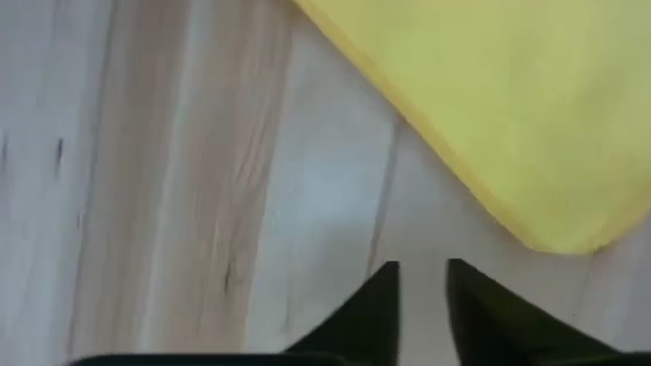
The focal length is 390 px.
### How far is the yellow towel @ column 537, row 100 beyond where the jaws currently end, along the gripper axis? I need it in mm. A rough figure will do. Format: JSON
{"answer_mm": 36}

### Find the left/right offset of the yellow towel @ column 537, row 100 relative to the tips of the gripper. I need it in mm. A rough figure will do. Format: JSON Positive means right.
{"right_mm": 40}

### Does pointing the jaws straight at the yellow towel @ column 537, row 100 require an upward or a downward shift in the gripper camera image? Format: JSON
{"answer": "up"}

